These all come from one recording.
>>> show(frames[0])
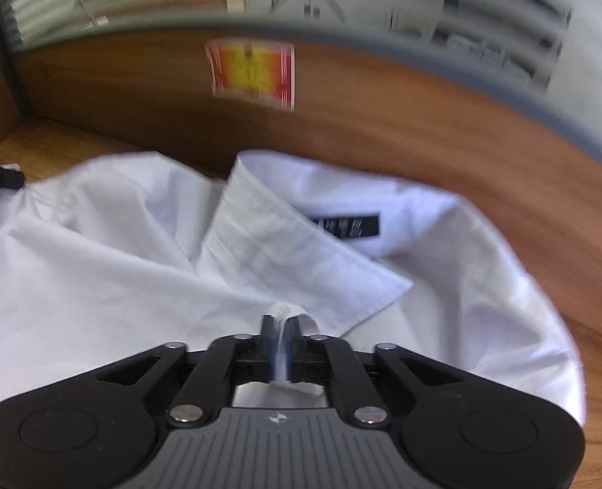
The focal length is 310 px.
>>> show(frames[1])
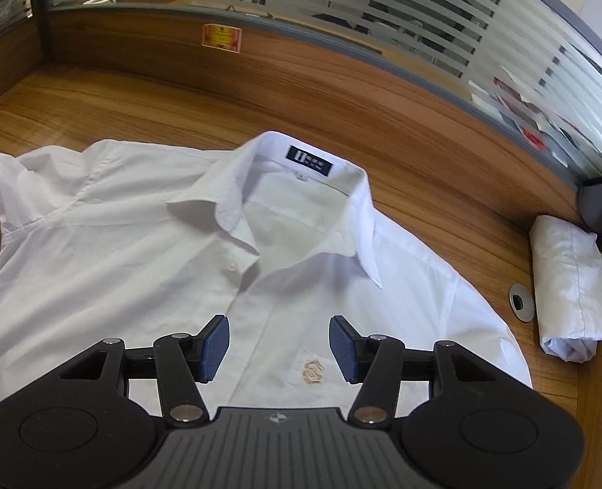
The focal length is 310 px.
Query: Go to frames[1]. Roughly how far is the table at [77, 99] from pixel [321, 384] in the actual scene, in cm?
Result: 59.0 centimeters.
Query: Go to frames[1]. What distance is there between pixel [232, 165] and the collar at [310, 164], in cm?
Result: 9.9 centimeters.
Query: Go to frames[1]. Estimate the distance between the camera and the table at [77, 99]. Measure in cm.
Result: 41.2 centimeters.
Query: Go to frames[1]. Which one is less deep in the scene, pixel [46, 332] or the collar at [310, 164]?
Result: Pixel [46, 332].
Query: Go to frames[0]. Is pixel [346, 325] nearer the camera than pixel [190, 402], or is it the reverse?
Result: Pixel [190, 402].
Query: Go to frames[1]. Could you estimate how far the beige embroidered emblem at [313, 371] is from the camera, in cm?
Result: 27.6 centimeters.
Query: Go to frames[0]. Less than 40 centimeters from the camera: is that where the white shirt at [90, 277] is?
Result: Yes.
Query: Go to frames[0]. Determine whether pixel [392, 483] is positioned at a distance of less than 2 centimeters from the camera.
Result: No.
